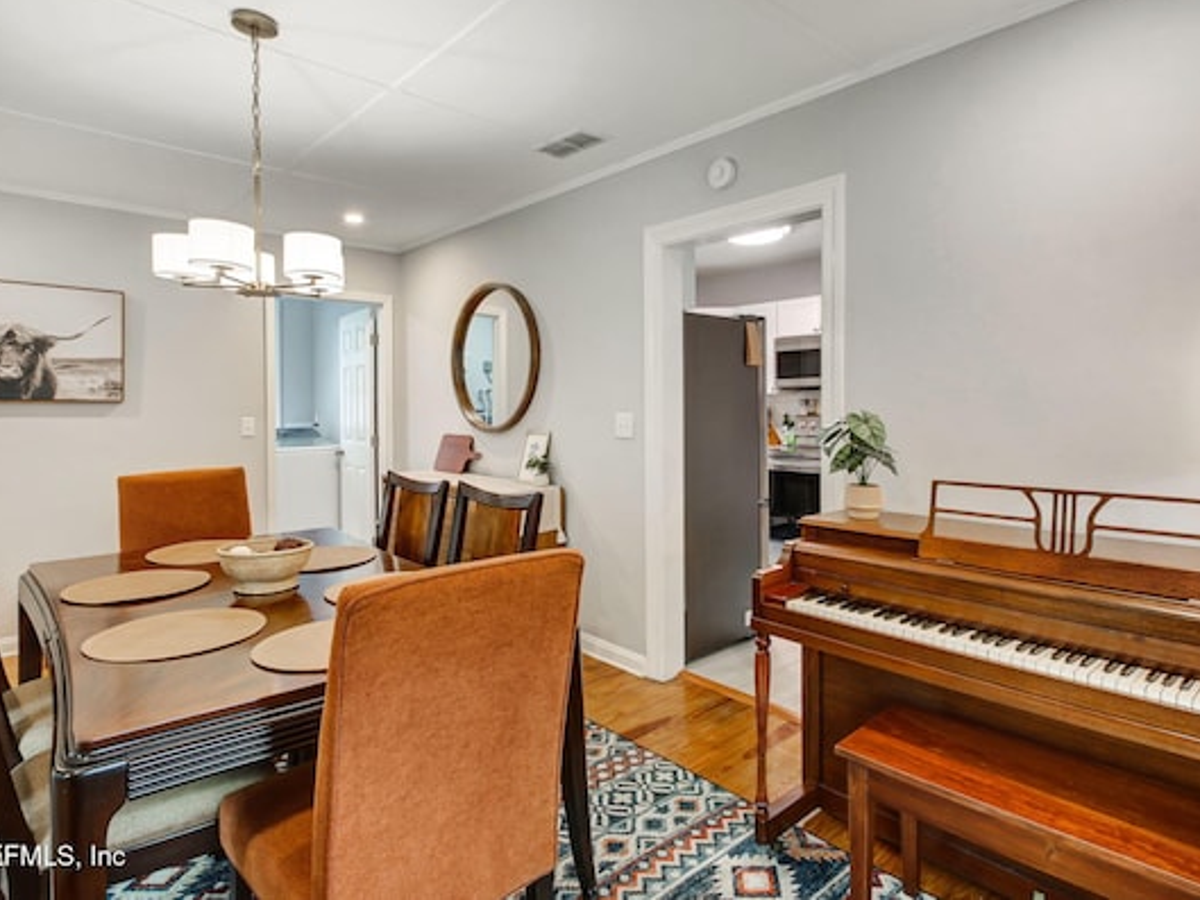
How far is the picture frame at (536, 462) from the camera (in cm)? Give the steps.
Endpoints: (535, 433), (533, 483)
Real span ≈ 27.5 cm
Span in pixels = √((535 - 533)² + (483 - 433)²) = 50 px
Focal length ≈ 680 px
Depth = focal length · real span / span in pixels = 680 · 27.5 / 50 = 374.0 cm
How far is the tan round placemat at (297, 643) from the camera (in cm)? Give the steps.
Endpoints: (250, 650), (331, 650)
Real span ≈ 17.9 cm
Span in pixels = 331 - 250 = 81 px
Depth = focal length · real span / span in pixels = 680 · 17.9 / 81 = 150.3 cm
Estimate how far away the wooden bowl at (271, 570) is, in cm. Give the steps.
Endpoints: (218, 556), (313, 547)
Real span ≈ 27.4 cm
Span in pixels = √((313 - 218)² + (556 - 547)²) = 95 px
Depth = focal length · real span / span in pixels = 680 · 27.4 / 95 = 196.1 cm
